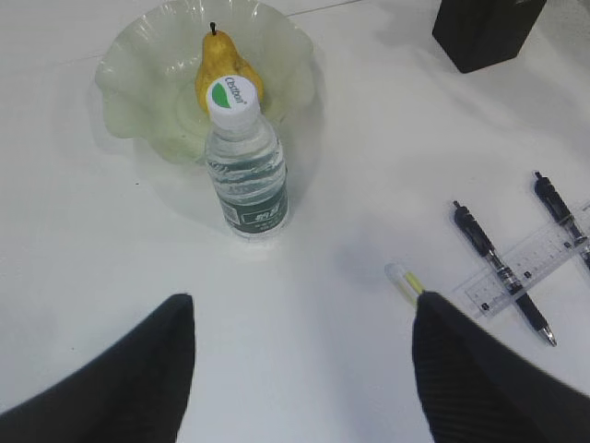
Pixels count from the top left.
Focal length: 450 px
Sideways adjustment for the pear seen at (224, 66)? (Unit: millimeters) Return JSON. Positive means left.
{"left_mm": 72}

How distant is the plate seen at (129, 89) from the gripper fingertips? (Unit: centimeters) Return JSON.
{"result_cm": 41.6}

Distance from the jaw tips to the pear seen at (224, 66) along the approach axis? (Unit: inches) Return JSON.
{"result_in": 13.8}

